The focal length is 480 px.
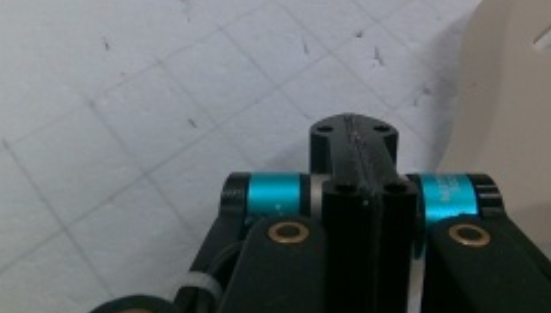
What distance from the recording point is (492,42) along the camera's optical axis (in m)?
0.119

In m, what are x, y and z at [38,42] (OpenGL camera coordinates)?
(-0.059, 0.029, -0.122)

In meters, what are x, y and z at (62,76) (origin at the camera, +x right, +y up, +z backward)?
(-0.052, 0.020, -0.118)

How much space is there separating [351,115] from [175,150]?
0.042 m

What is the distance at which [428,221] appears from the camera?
0.244 ft

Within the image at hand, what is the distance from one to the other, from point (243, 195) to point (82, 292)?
1.67 inches

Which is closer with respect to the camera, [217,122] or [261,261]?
[261,261]

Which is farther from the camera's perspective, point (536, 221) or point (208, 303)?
point (536, 221)

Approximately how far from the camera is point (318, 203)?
76mm

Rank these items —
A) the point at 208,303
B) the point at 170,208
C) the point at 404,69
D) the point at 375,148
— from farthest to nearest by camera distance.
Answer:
the point at 404,69 > the point at 170,208 > the point at 375,148 > the point at 208,303

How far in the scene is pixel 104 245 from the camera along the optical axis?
10.1cm

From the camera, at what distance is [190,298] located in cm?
6.2

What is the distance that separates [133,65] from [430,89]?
0.079 metres

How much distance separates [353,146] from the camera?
0.085 meters

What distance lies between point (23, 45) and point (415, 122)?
10.1 cm

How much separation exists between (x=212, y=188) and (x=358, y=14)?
0.070 m

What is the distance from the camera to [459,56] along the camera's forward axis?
136 mm

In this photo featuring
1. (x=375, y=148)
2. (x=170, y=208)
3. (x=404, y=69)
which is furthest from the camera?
(x=404, y=69)

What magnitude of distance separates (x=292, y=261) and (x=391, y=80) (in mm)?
81

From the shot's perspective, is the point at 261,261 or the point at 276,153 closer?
the point at 261,261

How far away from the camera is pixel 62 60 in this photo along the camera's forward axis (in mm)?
120

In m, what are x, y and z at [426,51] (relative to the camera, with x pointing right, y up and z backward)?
(0.044, 0.031, -0.136)

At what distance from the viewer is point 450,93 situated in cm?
13.0
